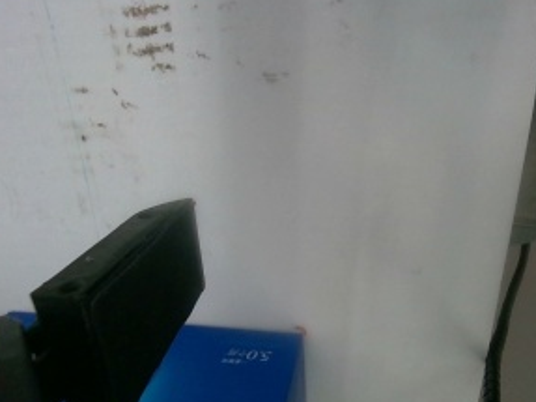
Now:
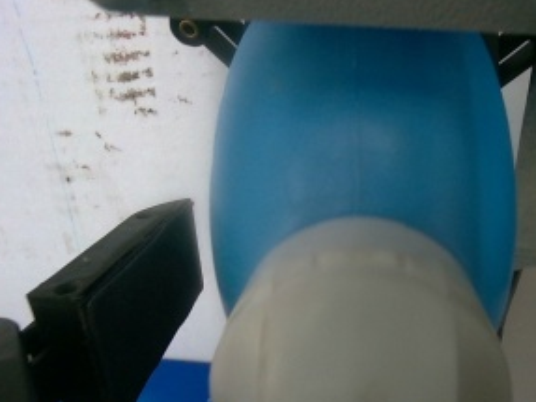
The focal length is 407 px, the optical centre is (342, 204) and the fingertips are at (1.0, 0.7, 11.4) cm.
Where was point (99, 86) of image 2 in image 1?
[117, 41]
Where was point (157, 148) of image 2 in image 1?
[175, 105]
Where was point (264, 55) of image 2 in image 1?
out of view
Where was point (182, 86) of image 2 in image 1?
[200, 41]
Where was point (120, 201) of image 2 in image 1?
[136, 160]
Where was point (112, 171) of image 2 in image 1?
[129, 129]
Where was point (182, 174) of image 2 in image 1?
[198, 132]
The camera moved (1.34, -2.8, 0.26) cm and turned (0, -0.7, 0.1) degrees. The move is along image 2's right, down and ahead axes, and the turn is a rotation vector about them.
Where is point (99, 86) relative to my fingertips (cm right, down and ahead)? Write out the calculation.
Same point in image 1: (117, 41)
Lens distortion: small
Corrected for the turn = (117, 41) rotated by (0, 0.7, -0.1) degrees = (123, 42)
Disparity in y = 42 − 86 = -44 px
Pixels from centre = 42 − 204 = -162 px
Depth = (focal length × move down − pixels from centre × move ahead) ÷ disparity = (407 × (-2.8) − (-162) × 0.26) ÷ (-44) = (-1139.6 − (-42.12)) ÷ (-44) = -1097.48 ÷ (-44) = 24.9 cm
Right of the camera = (x − centre x) × depth ÷ focal length = (99 − 342) × 24.9 ÷ 407 = -14.9 cm
Down from the camera = (y − centre y) × depth ÷ focal length = (86 − 204) × 24.9 ÷ 407 = -7.2 cm
From the fingertips = (right, down, depth) − fingertips = (-14.9, -7.2, 24.9) − (1.0, 0.7, 11.4) = (-15.9, -7.9, 13.5) cm
Between the fingers? no
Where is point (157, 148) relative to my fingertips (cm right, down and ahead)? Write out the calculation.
Same point in image 1: (175, 105)
Lens distortion: small
Corrected for the turn = (175, 105) rotated by (0, 0.7, -0.1) degrees = (181, 106)
Disparity in y = 106 − 148 = -42 px
Pixels from centre = 106 − 204 = -98 px
Depth = (focal length × move down − pixels from centre × move ahead) ÷ disparity = (407 × (-2.8) − (-98) × 0.26) ÷ (-42) = (-1139.6 − (-25.48)) ÷ (-42) = -1114.12 ÷ (-42) = 26.5 cm
Right of the camera = (x − centre x) × depth ÷ focal length = (157 − 342) × 26.5 ÷ 407 = -12.0 cm
Down from the camera = (y − centre y) × depth ÷ focal length = (148 − 204) × 26.5 ÷ 407 = -3.6 cm
From the fingertips = (right, down, depth) − fingertips = (-12.0, -3.6, 26.5) − (1.0, 0.7, 11.4) = (-13.0, -4.3, 15.1) cm
Between the fingers? no
